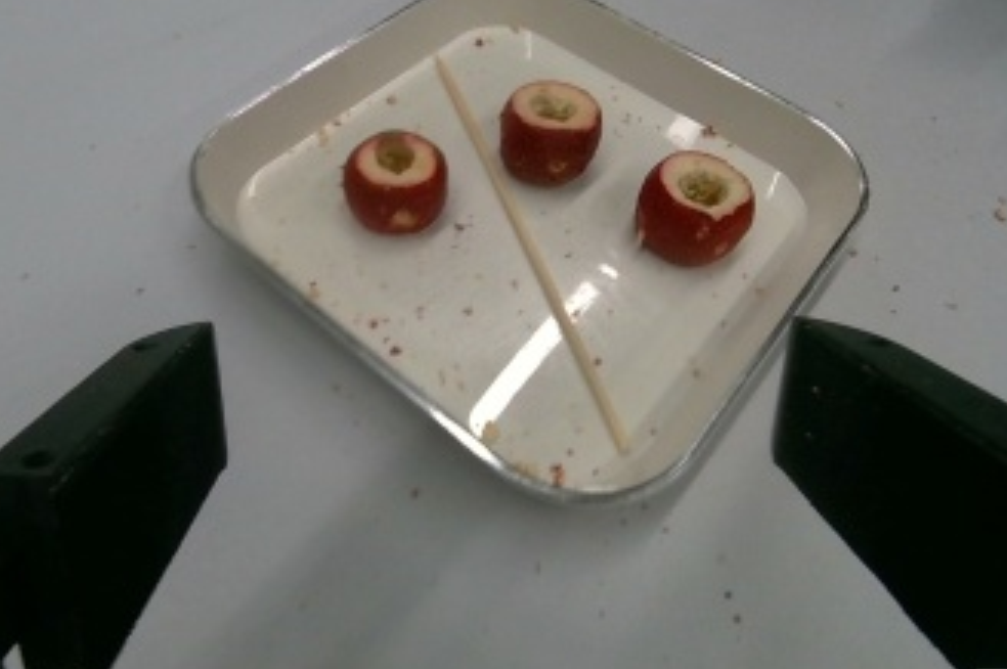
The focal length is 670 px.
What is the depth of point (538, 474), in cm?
15.3
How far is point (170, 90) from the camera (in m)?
0.222
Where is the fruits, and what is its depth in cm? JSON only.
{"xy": [394, 179], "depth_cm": 17.6}
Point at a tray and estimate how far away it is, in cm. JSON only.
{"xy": [216, 154], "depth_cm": 18.6}
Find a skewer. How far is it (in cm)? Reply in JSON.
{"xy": [529, 253], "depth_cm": 18.7}
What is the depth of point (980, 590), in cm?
6.4
